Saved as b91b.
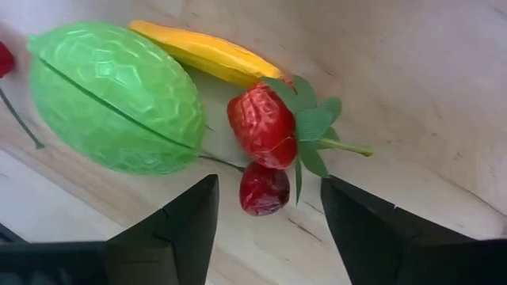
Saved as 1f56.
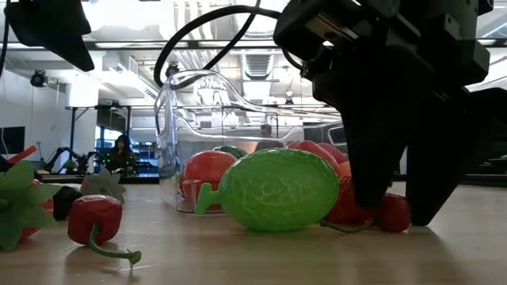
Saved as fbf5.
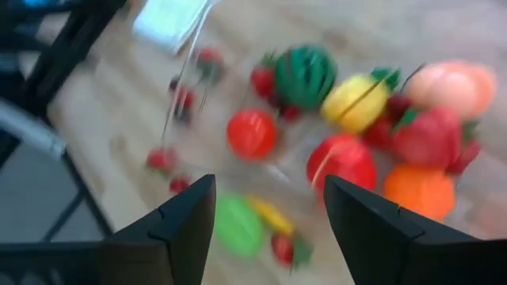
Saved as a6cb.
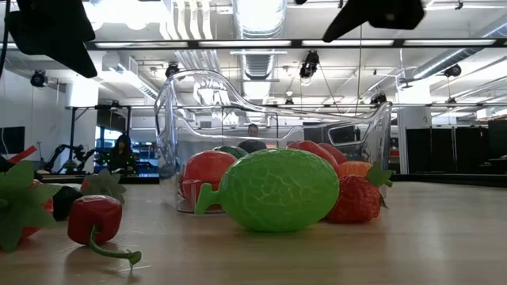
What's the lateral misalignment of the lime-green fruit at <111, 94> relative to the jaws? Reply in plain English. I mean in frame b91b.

My estimate is 2.1in to the left.

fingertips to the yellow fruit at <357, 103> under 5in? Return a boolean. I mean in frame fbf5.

False

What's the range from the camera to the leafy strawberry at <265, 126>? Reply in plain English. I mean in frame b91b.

Close to 3.2in.

